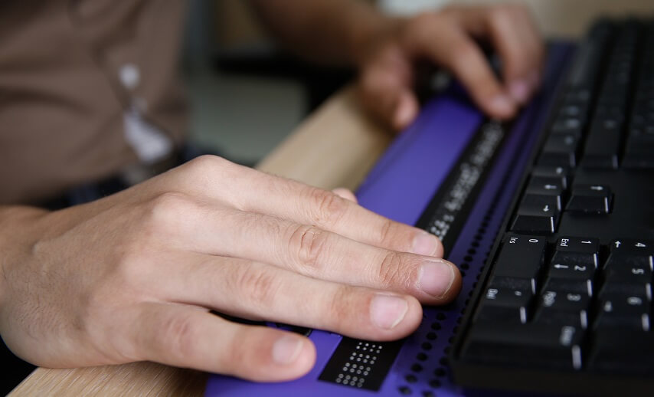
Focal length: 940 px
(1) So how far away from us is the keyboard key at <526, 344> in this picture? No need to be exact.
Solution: 11 in
